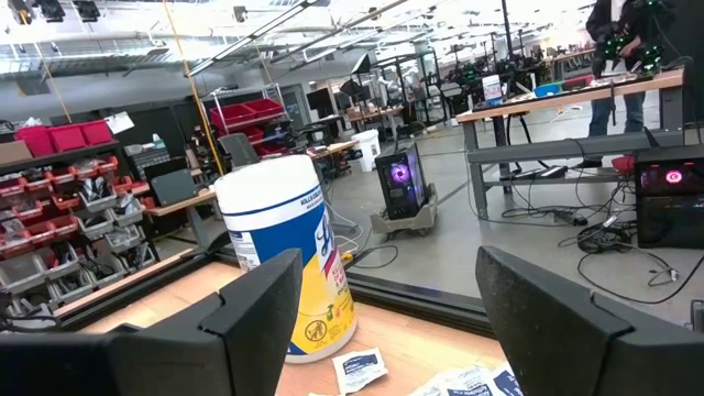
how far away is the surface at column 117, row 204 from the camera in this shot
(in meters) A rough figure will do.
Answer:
~1.8 m.
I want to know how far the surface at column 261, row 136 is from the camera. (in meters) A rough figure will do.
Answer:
~3.8 m.
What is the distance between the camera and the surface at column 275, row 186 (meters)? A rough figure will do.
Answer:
~0.3 m.
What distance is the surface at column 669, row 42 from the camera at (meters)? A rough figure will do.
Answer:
~1.8 m.
